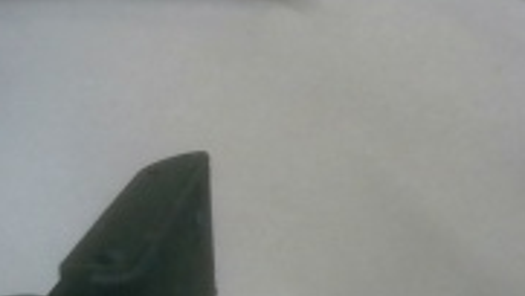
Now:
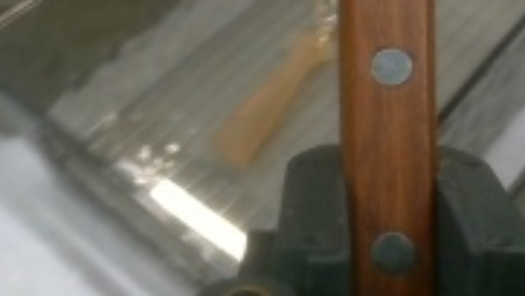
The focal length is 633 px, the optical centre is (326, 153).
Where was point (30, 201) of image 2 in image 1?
out of view
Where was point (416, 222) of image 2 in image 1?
out of view
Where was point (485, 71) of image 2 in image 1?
out of view
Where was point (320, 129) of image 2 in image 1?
out of view
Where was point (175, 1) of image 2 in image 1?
out of view
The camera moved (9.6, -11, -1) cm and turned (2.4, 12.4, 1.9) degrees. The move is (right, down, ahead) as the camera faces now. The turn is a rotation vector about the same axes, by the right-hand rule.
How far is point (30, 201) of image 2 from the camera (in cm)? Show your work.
Same point in image 1: out of view, so can't triangulate
Depth ≈ 27.5 cm
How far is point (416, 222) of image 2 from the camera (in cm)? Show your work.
Same point in image 1: out of view, so can't triangulate
Depth ≈ 8.9 cm
